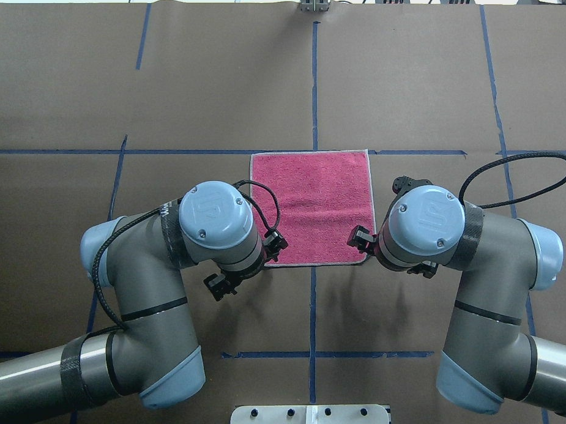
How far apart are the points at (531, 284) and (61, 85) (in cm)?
100.4
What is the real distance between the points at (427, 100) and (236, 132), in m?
0.423
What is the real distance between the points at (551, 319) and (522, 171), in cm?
29.9
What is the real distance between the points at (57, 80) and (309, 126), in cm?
57.5
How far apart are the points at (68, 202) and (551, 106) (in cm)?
103.6
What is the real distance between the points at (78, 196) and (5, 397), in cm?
48.8
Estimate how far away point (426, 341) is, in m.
0.766
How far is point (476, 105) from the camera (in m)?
0.942
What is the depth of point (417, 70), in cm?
97.6
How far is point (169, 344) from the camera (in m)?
0.482
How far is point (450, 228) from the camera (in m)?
0.456
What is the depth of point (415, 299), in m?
0.790
